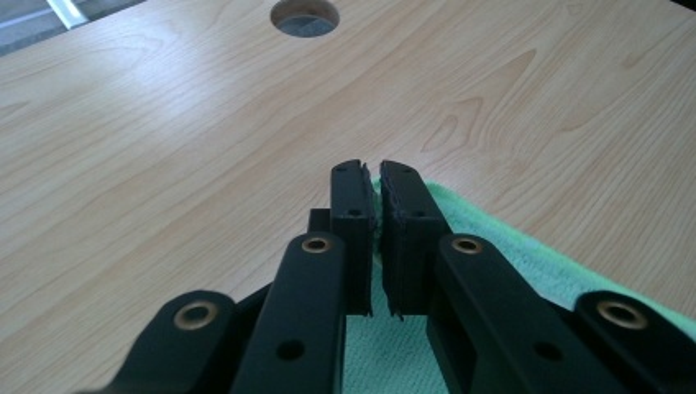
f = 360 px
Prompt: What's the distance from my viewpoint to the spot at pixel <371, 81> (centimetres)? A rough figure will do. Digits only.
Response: 22

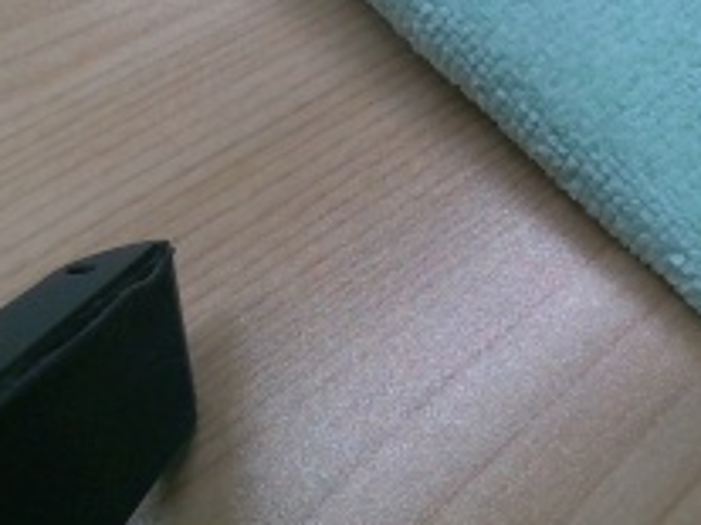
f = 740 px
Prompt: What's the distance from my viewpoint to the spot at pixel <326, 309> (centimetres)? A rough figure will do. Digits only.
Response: 10

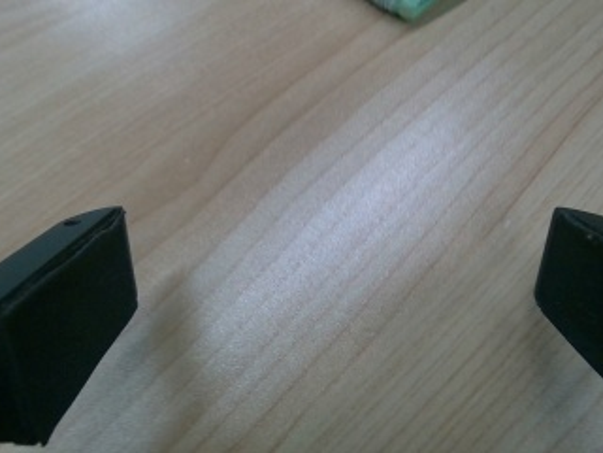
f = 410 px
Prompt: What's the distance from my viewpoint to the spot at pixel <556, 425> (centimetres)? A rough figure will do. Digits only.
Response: 9

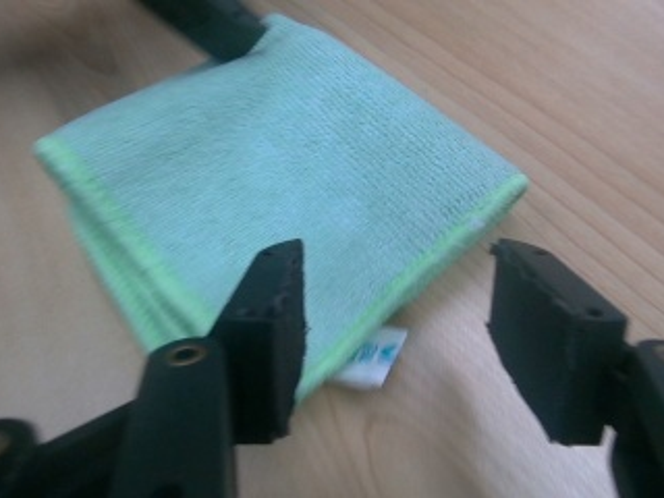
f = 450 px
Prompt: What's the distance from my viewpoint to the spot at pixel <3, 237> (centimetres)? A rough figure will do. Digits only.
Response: 19

